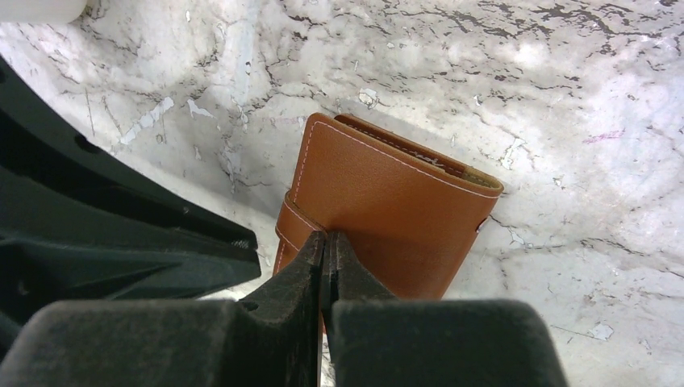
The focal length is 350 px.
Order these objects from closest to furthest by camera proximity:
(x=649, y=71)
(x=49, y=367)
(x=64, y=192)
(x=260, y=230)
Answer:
(x=49, y=367) < (x=649, y=71) < (x=64, y=192) < (x=260, y=230)

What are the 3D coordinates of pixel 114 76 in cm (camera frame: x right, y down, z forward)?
(-13.6, -7.1, 20.5)

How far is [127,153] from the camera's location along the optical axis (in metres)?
0.23

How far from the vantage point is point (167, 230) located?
0.13 m

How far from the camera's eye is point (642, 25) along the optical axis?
0.325 ft

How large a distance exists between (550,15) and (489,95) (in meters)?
0.03

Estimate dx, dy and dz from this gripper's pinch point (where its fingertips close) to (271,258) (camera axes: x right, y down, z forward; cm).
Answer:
(-3.6, 1.8, 5.3)

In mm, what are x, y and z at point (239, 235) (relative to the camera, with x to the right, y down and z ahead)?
(-48, 18, 161)

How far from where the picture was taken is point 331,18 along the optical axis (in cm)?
13.7

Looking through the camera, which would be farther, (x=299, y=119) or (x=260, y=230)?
(x=260, y=230)

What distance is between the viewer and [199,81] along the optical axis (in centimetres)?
17.8

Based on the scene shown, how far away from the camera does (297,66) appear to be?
0.496ft

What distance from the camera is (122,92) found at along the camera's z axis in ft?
0.68

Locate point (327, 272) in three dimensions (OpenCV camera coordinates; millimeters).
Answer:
(-5, 22, 98)

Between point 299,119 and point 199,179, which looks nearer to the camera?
point 299,119

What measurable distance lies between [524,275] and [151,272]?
147 mm

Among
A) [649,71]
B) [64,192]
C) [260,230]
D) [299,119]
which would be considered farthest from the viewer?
[260,230]

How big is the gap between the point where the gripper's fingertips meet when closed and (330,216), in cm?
1.0

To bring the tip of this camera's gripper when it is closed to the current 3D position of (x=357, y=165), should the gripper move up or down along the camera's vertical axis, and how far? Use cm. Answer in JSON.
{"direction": "up", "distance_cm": 3.0}

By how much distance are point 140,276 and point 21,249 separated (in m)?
0.04

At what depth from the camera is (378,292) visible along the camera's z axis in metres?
0.08

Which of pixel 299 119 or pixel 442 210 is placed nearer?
pixel 442 210

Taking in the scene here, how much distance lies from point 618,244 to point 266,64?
0.514ft

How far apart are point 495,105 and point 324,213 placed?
79 mm

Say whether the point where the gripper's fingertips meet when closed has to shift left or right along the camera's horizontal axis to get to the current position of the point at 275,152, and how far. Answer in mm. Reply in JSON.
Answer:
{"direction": "left", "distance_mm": 27}

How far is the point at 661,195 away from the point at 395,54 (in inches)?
3.95

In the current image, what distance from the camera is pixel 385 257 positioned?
0.476 ft
